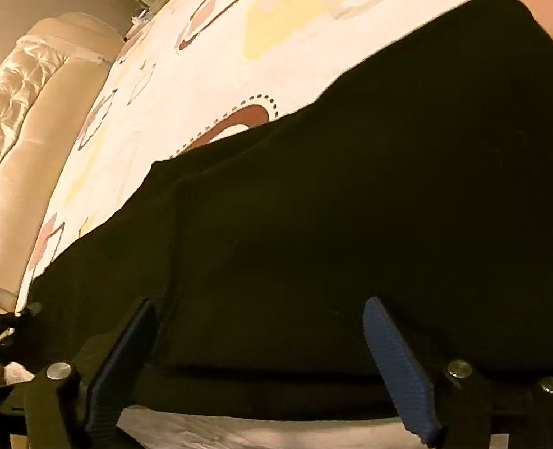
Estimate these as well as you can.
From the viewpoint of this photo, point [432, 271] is 10.3 centimetres away.
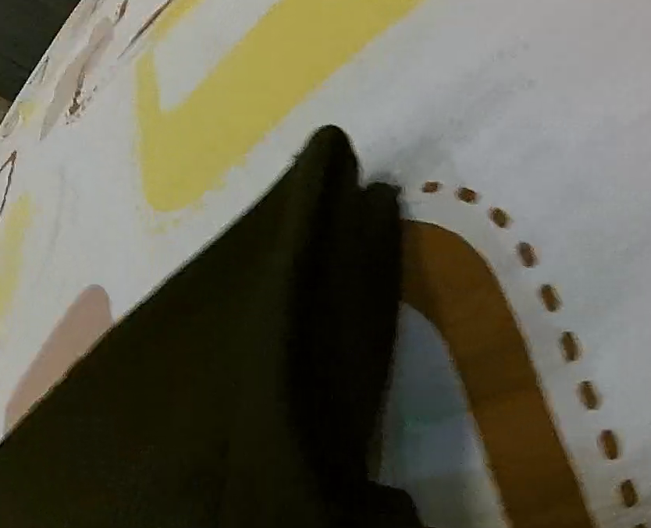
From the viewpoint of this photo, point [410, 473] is 10.1 centimetres away.
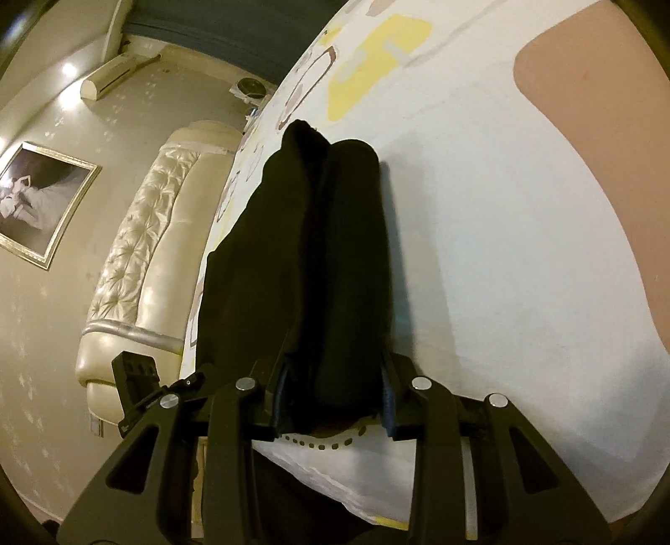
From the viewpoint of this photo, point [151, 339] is 88.3 centimetres away.
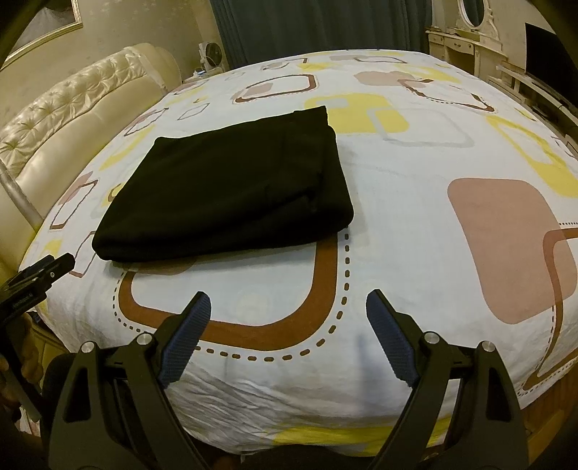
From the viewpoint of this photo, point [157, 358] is 6.2 centimetres away.
